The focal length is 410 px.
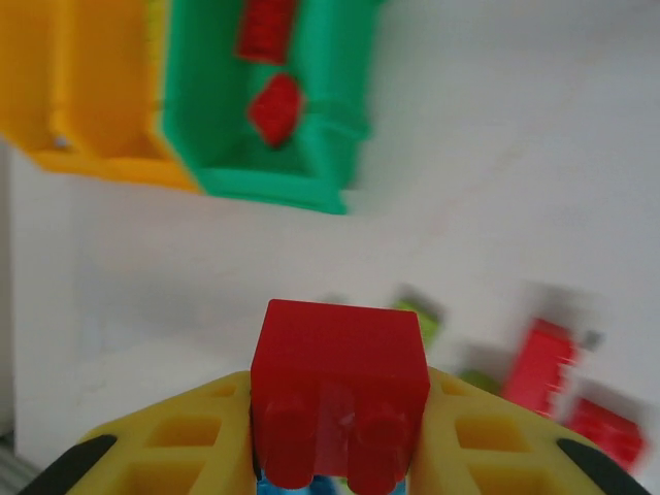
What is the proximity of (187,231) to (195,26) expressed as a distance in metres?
0.172

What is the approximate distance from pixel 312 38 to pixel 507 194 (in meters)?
0.140

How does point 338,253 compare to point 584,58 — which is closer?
point 584,58

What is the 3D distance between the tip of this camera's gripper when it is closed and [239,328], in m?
0.264

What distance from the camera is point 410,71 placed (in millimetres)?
262

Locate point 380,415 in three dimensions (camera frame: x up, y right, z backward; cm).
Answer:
(-2.8, 0.9, -6.7)

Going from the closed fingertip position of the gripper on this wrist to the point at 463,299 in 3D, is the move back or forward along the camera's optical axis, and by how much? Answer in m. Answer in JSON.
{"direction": "forward", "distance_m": 0.160}

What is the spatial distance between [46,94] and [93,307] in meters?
0.228

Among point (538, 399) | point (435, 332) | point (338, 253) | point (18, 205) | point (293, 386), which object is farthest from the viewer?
point (18, 205)

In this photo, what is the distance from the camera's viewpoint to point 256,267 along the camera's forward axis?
1.089ft

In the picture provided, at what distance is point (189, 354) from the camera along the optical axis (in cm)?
37.7

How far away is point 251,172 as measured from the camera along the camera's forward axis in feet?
0.897

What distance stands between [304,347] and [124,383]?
433 mm

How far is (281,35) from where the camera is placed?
0.287m

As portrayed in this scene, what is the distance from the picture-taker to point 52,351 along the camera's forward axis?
0.497 metres

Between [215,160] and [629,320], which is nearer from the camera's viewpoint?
[629,320]

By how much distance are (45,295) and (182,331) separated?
0.243m

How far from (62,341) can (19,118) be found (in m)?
0.258

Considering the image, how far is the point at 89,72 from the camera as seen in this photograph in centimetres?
32.6

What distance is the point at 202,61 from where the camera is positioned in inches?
10.78

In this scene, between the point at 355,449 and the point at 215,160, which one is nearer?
the point at 355,449

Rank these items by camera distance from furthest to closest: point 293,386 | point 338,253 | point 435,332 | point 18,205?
point 18,205
point 338,253
point 435,332
point 293,386

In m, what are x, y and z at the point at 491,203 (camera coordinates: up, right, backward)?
(0.026, 0.098, -0.243)

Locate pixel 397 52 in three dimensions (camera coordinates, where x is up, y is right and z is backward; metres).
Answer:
(0.129, 0.046, -0.266)

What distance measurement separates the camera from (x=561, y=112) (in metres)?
0.222

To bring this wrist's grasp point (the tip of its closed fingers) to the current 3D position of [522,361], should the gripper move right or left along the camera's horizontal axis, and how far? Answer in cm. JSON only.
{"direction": "right", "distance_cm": 10.1}

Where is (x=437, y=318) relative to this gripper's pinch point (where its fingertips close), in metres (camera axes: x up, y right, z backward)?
(-0.012, 0.070, -0.168)
